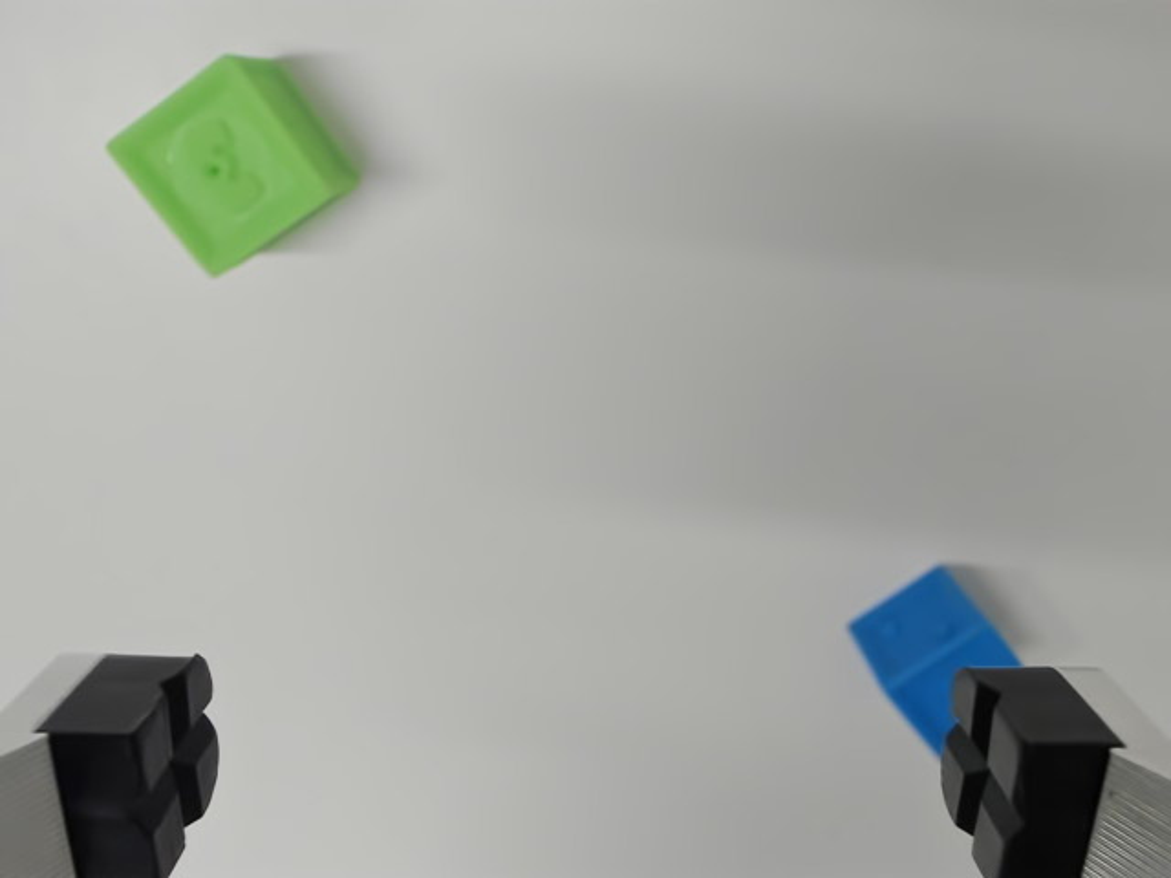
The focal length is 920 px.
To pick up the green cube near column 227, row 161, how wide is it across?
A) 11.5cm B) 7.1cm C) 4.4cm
B)

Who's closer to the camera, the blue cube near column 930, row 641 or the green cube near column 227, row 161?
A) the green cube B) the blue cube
A)

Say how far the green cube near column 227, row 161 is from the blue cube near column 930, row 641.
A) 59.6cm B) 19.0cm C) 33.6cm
C)

